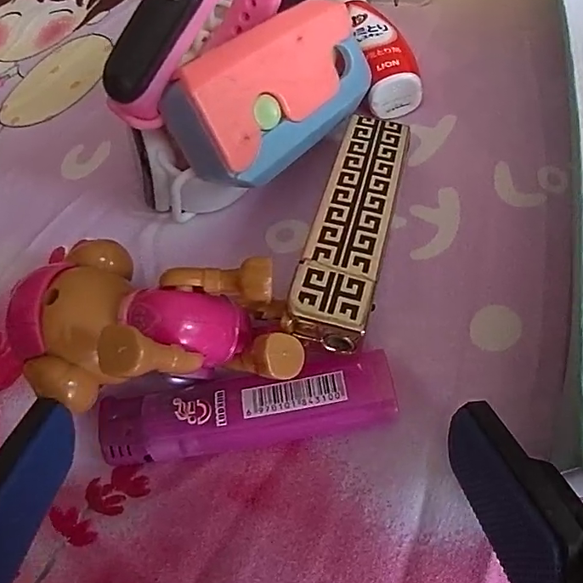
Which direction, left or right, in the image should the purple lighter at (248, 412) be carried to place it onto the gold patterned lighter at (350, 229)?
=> right
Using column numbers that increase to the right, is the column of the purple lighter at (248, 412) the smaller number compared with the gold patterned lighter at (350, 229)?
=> yes
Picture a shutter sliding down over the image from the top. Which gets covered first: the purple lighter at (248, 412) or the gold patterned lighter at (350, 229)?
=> the gold patterned lighter
